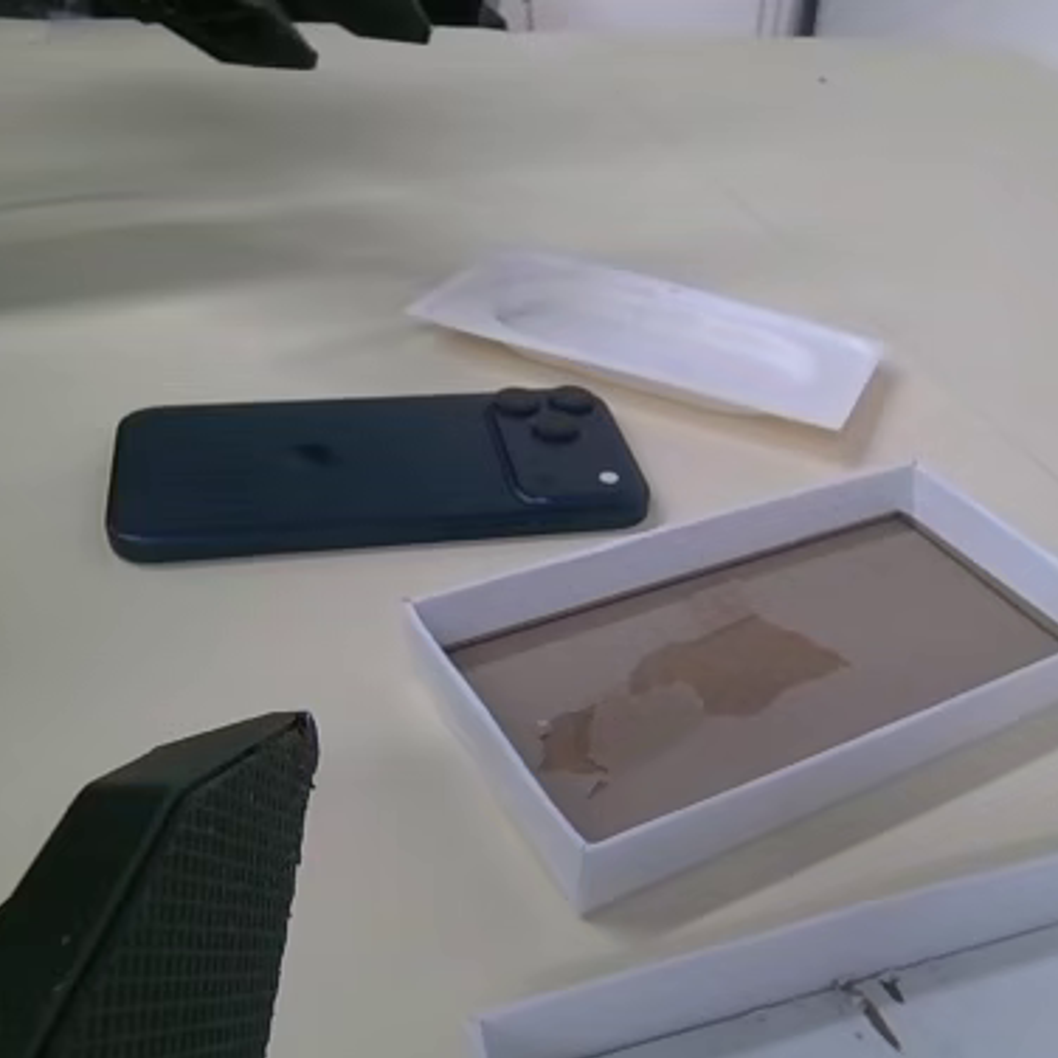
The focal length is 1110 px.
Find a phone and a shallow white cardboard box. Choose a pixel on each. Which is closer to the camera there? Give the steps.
Phone: at (223, 479), depth ~ 32.5 cm
Shallow white cardboard box: at (597, 870), depth ~ 22.5 cm
Compare the depths: 22.5 < 32.5
Closer to the camera: shallow white cardboard box
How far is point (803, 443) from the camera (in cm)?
38.0
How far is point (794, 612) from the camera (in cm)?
30.7
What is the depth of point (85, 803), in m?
0.074
